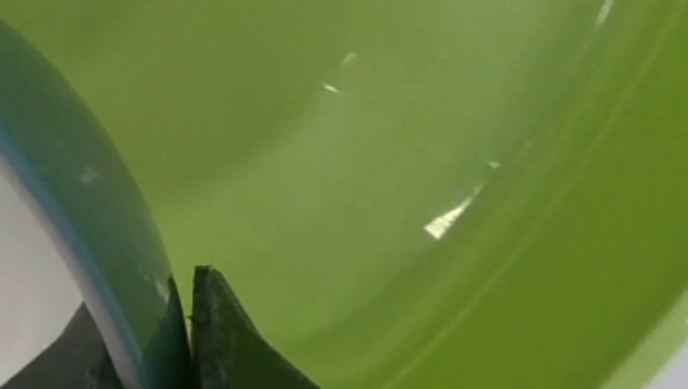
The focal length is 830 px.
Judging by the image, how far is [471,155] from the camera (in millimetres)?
271

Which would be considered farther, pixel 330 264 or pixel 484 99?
pixel 330 264

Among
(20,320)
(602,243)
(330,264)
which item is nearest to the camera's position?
(20,320)

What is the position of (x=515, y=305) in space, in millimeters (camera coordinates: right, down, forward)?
(46, 31, 248)

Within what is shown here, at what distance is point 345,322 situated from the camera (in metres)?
0.298

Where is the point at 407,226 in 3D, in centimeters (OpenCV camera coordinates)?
(1.9, 1.0, 28.3)

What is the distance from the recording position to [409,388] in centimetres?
27.6

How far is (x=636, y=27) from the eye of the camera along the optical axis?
0.240 meters

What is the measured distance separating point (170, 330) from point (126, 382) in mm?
18

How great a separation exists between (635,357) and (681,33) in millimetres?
81

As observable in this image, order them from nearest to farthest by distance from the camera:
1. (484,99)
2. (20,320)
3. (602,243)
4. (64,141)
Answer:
1. (64,141)
2. (20,320)
3. (602,243)
4. (484,99)

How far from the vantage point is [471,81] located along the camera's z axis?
0.858 ft

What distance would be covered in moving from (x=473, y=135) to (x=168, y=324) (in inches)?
6.88

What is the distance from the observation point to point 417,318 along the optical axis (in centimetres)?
28.6

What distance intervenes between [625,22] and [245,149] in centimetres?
11.7

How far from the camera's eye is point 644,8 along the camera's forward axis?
238 millimetres

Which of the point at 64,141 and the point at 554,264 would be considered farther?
the point at 554,264

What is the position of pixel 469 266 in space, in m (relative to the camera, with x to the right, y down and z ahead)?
(0.037, 0.023, 0.275)

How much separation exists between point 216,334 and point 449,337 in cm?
17.3

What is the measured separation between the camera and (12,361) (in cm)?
16.2

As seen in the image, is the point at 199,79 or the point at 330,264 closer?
the point at 199,79

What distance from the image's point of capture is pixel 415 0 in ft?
0.830

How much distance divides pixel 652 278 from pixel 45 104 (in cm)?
14.7
